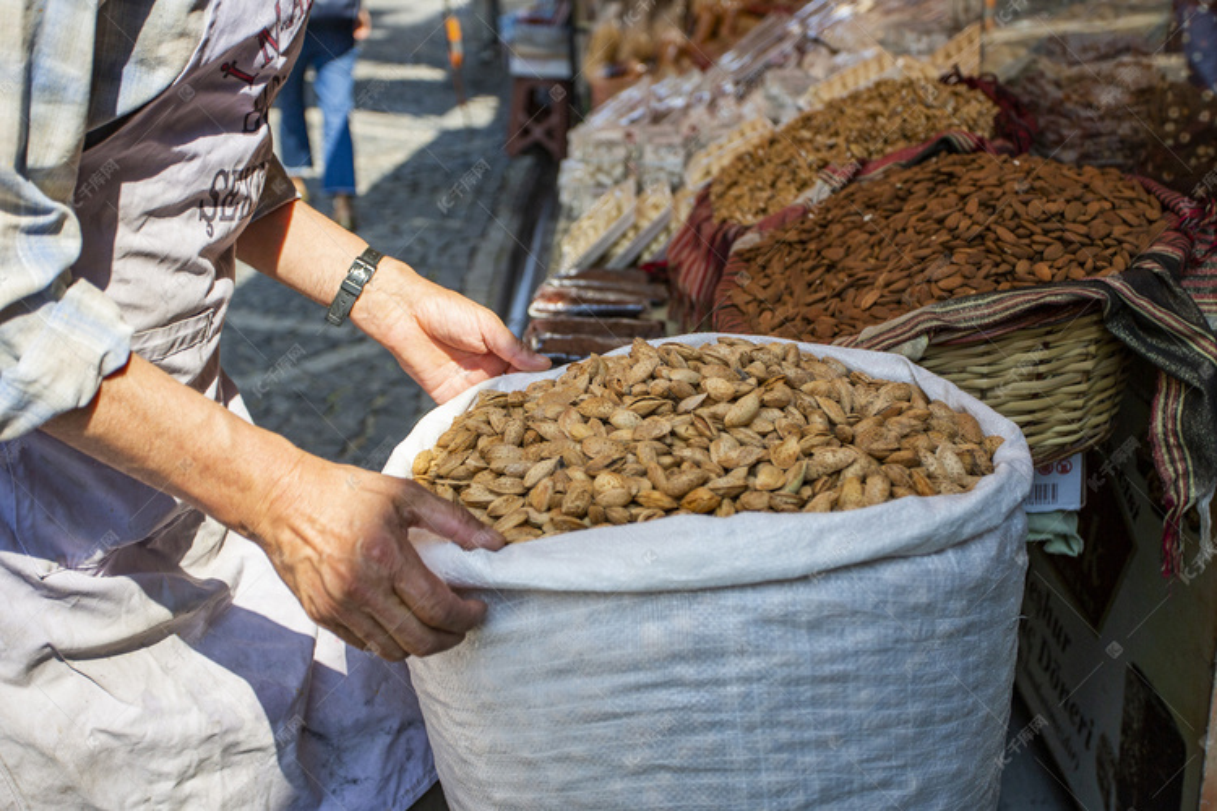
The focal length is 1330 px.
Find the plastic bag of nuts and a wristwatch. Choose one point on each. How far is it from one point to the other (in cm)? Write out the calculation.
Plastic bag of nuts: at (698, 440), depth ≈ 86.8 cm
Wristwatch: at (352, 284), depth ≈ 104.1 cm
Difference in the image plane ≈ 28.5 cm
Depth difference = 104.1 − 86.8 = 17.3 cm
Distance = √(difference in the image plane² + depth difference²) = √(28.5² + 17.3²) = 33.3 cm
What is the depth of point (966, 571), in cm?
78.4
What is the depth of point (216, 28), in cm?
85.7
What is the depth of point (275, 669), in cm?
101.5
